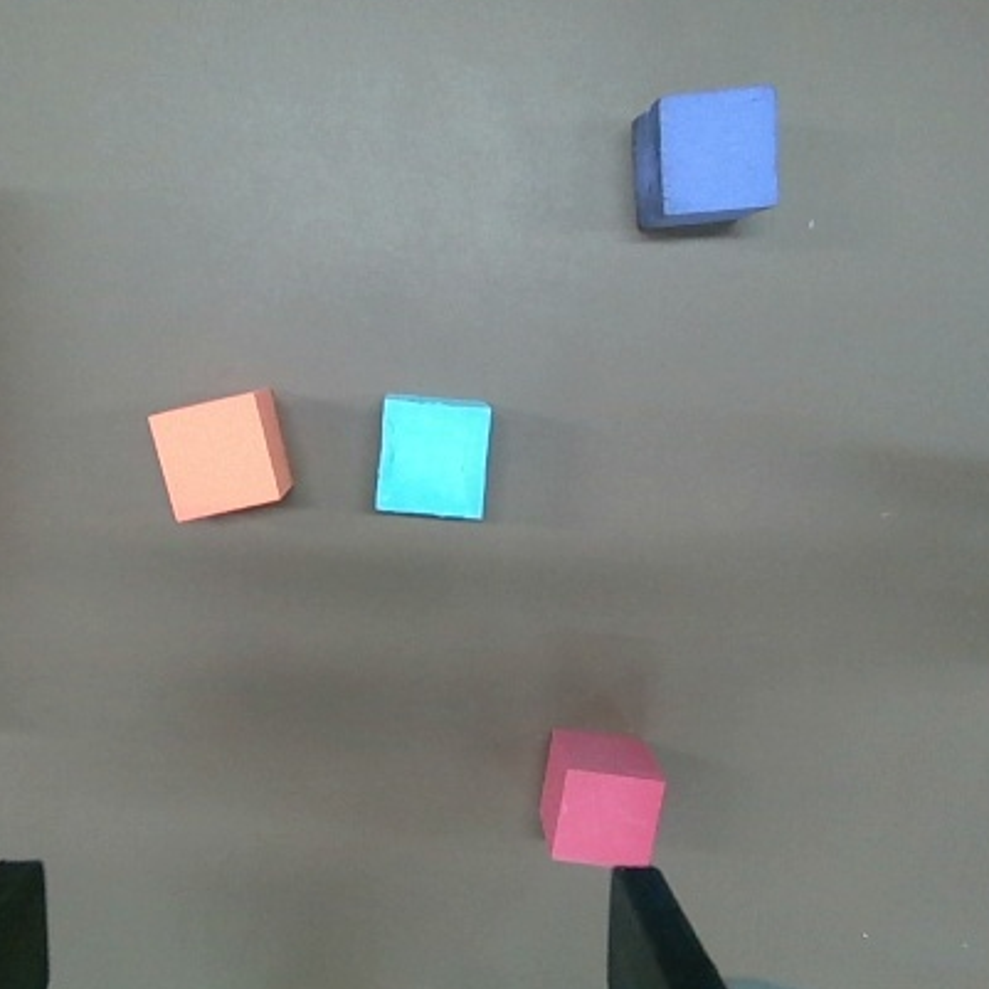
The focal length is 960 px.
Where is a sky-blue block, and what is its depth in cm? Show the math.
Pixel: (430, 440)
Edges: (429, 513), (438, 400)
Size in pixels = √((438 - 429)² + (513 - 400)²) = 113 px
Real size ≈ 6.1 cm
Distance from the camera = focal length · real size / size in pixels = 960 · 6.1 / 113 = 51.8 cm
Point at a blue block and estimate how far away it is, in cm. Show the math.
Pixel: (706, 146)
Edges: (635, 164), (775, 150)
Size in pixels = √((775 - 635)² + (164 - 150)²) = 141 px
Real size ≈ 7.2 cm
Distance from the camera = focal length · real size / size in pixels = 960 · 7.2 / 141 = 49.0 cm
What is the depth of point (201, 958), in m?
0.65
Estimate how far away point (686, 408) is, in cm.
56.8
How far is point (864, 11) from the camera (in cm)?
52.2
